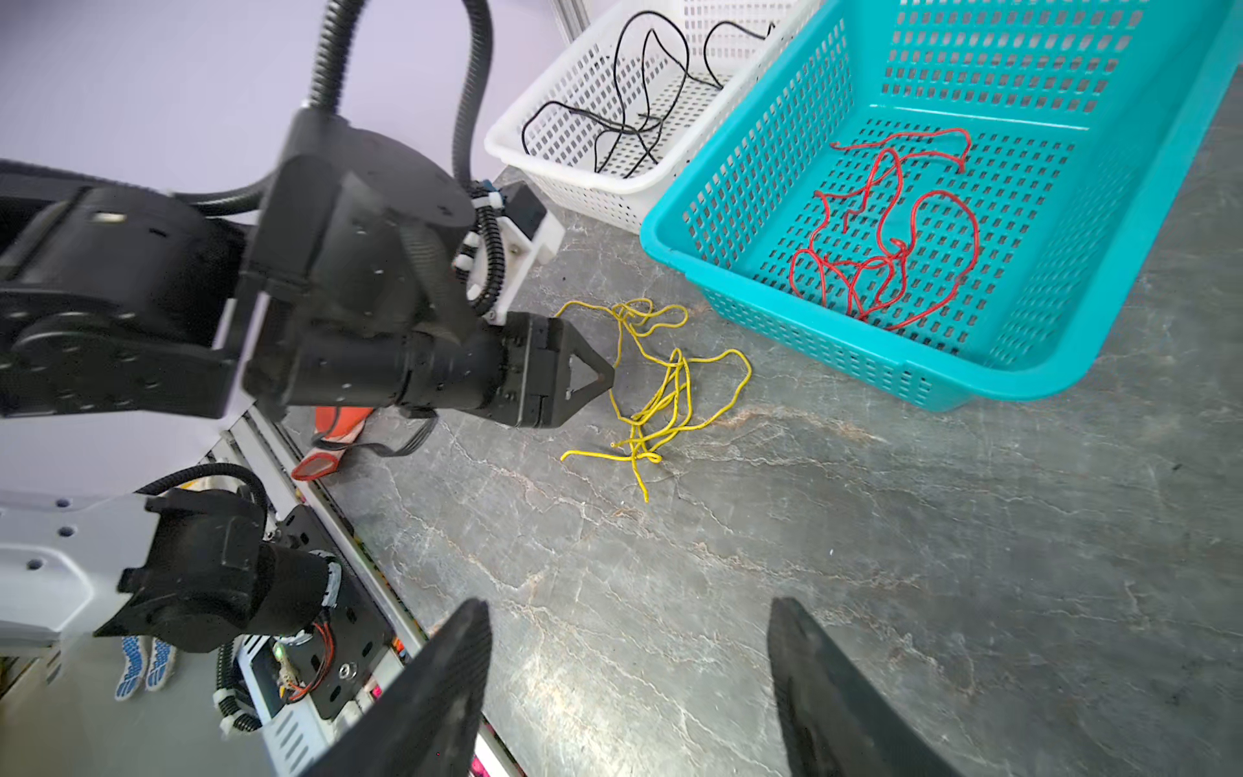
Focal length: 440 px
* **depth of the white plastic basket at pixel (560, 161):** 55.6 cm
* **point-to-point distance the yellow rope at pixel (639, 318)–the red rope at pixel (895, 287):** 21.8 cm
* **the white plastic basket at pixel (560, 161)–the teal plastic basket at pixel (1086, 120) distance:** 50.4 cm
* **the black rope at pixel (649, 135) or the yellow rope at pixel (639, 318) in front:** the yellow rope
